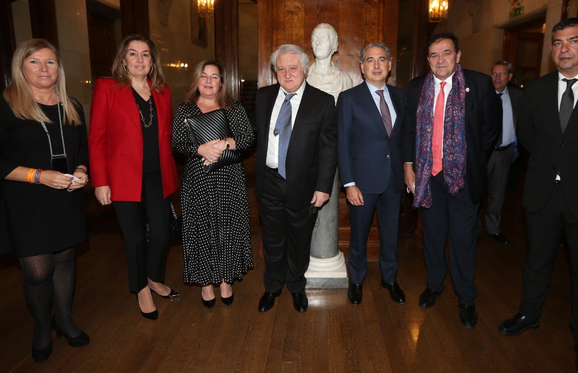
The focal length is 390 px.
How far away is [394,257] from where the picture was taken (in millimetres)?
3117

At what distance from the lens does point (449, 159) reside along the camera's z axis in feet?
8.56

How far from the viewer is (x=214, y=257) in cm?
296

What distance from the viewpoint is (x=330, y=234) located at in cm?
335

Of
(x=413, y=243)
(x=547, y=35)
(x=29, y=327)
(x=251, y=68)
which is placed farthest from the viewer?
(x=251, y=68)

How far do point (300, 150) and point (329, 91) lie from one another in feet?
2.57

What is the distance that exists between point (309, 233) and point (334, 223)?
460 mm

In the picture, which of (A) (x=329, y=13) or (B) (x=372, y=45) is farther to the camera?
(A) (x=329, y=13)

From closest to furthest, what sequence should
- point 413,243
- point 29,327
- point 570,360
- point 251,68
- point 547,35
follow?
point 570,360
point 29,327
point 413,243
point 547,35
point 251,68

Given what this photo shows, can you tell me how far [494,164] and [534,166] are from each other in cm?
204

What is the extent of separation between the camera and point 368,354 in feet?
8.32

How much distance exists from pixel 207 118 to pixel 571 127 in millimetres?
2272

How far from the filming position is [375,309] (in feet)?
10.0

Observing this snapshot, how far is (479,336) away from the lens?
8.79 ft

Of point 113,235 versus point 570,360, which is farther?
point 113,235

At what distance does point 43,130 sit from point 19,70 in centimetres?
35

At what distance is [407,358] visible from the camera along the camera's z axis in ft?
8.17

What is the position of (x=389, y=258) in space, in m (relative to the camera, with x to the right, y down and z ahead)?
(0.81, 0.57, 3.12)

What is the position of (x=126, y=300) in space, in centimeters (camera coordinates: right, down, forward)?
(-131, 92, 335)

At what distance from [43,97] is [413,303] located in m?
2.94

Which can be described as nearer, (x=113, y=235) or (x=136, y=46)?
(x=136, y=46)

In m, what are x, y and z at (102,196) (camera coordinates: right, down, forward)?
(-1.21, 0.06, 2.68)

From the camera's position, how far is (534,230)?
2.46 metres
